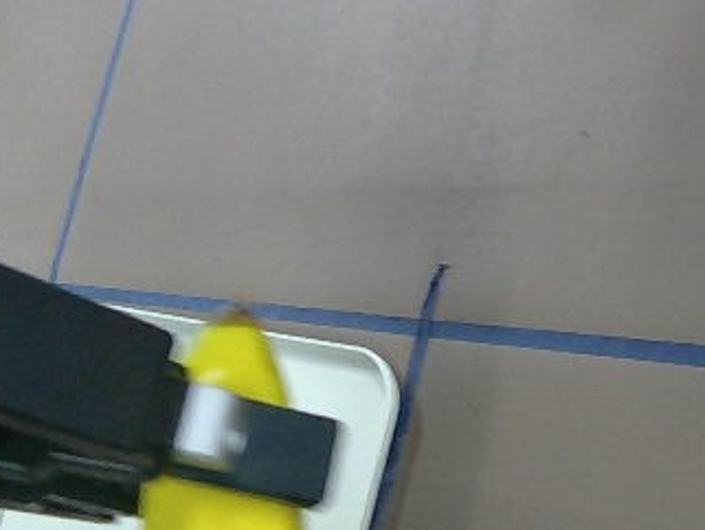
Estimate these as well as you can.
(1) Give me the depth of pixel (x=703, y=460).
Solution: Looks like 43.0 cm.
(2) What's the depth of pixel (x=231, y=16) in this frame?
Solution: Maybe 78.0 cm.
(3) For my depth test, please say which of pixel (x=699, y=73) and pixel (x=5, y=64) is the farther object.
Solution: Pixel (x=5, y=64), by depth.
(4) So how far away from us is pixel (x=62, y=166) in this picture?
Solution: 88.9 cm, roughly.
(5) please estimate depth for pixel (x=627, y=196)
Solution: 49.7 cm, roughly.
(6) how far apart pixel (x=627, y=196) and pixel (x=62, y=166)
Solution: About 55.1 cm.
